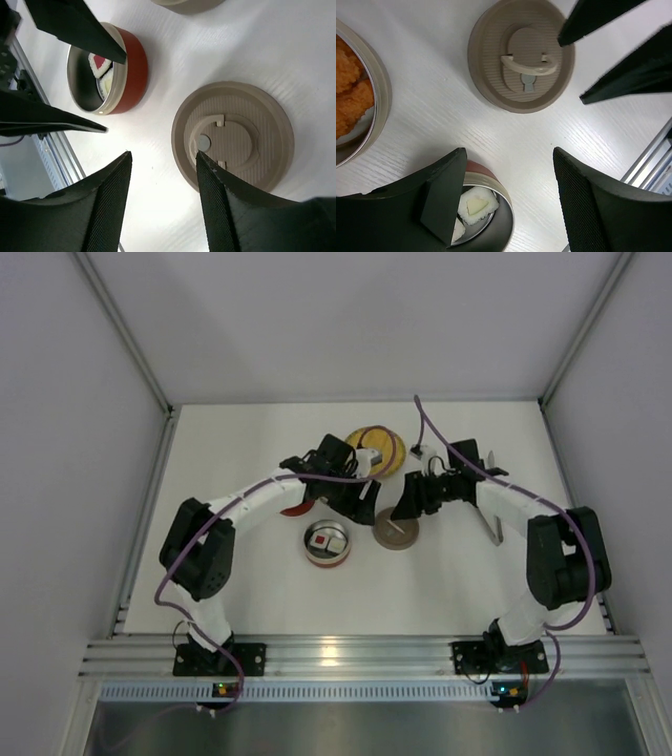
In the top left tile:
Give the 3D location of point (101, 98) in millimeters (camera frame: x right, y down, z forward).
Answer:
(-100, -44, 312)

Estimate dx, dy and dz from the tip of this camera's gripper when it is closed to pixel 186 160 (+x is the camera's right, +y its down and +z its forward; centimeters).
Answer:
(2.4, 1.5, 7.2)

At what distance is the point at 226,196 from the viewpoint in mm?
77

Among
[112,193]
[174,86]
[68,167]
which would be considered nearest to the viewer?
[112,193]

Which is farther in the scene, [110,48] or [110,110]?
[110,110]

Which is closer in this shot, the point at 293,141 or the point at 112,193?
the point at 112,193

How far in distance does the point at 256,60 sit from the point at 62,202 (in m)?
0.181

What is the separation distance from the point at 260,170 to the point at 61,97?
1.331 feet

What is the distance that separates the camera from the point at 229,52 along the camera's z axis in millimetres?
195

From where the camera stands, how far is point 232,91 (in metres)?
0.183

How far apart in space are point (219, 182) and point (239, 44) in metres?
0.147

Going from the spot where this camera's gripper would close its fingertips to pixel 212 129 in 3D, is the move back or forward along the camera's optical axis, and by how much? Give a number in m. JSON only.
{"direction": "forward", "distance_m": 0.047}

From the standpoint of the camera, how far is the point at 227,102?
186 mm

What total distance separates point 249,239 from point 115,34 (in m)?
0.238

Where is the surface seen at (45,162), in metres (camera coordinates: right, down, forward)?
(-0.300, 0.085, 0.499)

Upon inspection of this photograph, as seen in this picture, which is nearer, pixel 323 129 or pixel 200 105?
pixel 323 129

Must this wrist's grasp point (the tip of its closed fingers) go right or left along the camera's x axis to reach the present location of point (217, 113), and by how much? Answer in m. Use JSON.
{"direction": "right", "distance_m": 0.050}

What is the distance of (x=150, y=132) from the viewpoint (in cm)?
27.1

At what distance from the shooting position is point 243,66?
0.188 metres

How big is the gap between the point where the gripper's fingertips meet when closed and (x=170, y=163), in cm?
10.8

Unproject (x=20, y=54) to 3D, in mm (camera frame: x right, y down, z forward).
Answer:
(-404, -201, 558)

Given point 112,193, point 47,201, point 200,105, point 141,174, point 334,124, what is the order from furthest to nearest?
point 141,174 → point 200,105 → point 334,124 → point 112,193 → point 47,201

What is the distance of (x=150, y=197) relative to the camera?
0.281m

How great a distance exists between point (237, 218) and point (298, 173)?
13.2 centimetres

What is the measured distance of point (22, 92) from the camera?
19.60 inches

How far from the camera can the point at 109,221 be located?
93mm

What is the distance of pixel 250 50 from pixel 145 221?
25.5cm
